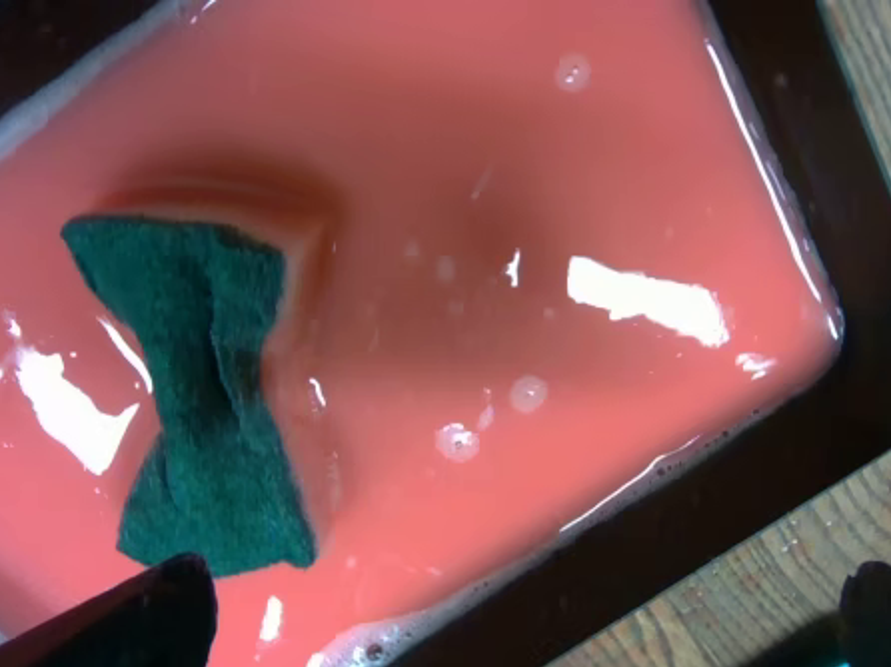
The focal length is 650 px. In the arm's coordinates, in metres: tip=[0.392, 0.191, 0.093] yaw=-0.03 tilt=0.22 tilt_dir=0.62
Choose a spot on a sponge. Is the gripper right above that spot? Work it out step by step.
Sponge: at (182, 278)
Spot straight below the gripper: (469, 378)
Error right in the picture ≈ -0.063 m
Error up in the picture ≈ 0.035 m
Picture right, in the arm's axes = (cos(yaw), sin(yaw)) = (cos(-0.03), sin(-0.03)) = (1.000, -0.030)
Picture up, in the arm's axes = (-sin(yaw), cos(yaw)) = (0.030, 1.000)
Move = error right · picture right + error up · picture up = -0.063 · (1.000, -0.030) + 0.035 · (0.030, 1.000) = (-0.062, 0.037) m
Target = tip + move = (0.392, 0.191) + (-0.062, 0.037) = (0.330, 0.228) m
Length of the move = √((-0.062)² + 0.037²) = 0.072 m
Lined up (within 0.02 m)? 0.072 ≥ 0.02, so no
